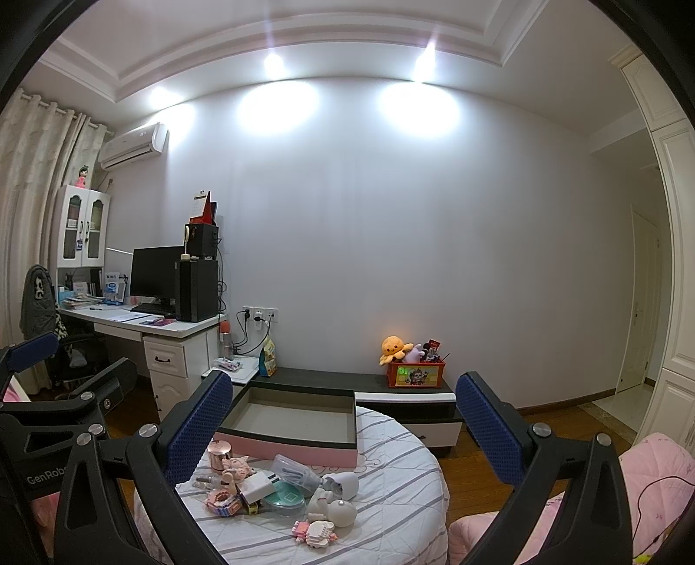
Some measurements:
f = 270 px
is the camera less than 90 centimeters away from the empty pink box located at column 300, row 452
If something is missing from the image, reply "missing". Yes.
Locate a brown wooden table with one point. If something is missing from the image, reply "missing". missing
